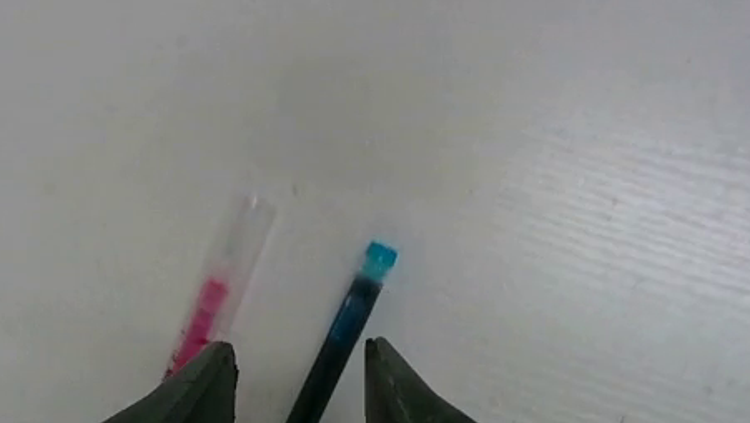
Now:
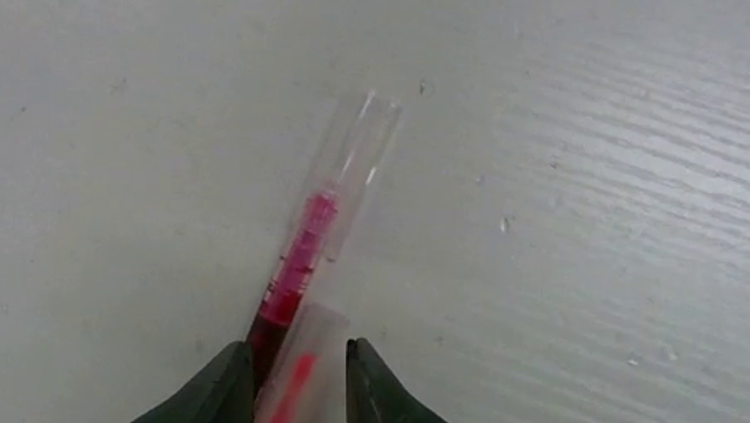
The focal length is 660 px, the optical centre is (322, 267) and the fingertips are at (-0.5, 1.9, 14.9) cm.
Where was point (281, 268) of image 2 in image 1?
[182, 341]
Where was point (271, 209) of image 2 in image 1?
[174, 293]
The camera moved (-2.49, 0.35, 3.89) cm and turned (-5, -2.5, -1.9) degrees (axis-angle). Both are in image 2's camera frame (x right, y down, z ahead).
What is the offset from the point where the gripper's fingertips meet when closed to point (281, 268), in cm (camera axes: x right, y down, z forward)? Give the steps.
In image 1: (182, 341)
Lens distortion: small
Corrected for the turn = (182, 341) rotated by (5, 2.5, 1.9) degrees = (211, 279)
Disparity in x = 211 − 281 = -70 px
Pixels from centre = 211 − 322 = -111 px
Depth = (focal length × move right − pixels from centre × move ahead) / disparity = (660 × (-2.49) − (-111) × 3.89) / (-70) = (-1643.4 − (-431.79)) / (-70) = -1211.61 / (-70) = 17.3 cm
Right of the camera = (x − centre x) × depth / focal length = (281 − 322) × 17.3 / 660 = -1.1 cm
Down from the camera = (y − centre y) × depth / focal length = (268 − 267) × 17.3 / 660 = 0.0 cm
From the fingertips = (right, down, depth) − fingertips = (-1.1, 0.0, 17.3) − (-0.5, 1.9, 14.9) = (-0.6, -1.9, 2.4) cm
Between the fingers? no
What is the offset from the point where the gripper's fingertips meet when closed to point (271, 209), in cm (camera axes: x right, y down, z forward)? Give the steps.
In image 1: (174, 293)
Lens distortion: small
Corrected for the turn = (174, 293) rotated by (5, 2.5, 1.9) degrees = (204, 231)
Disparity in x = 204 − 271 = -67 px
Pixels from centre = 204 − 322 = -118 px
Depth = (focal length × move right − pixels from centre × move ahead) / disparity = (660 × (-2.49) − (-118) × 3.89) / (-67) = (-1643.4 − (-459.02)) / (-67) = -1184.38 / (-67) = 17.7 cm
Right of the camera = (x − centre x) × depth / focal length = (271 − 322) × 17.7 / 660 = -1.4 cm
Down from the camera = (y − centre y) × depth / focal length = (209 − 267) × 17.7 / 660 = -1.6 cm
From the fingertips = (right, down, depth) − fingertips = (-1.4, -1.6, 17.7) − (-0.5, 1.9, 14.9) = (-0.9, -3.5, 2.8) cm
Between the fingers? no
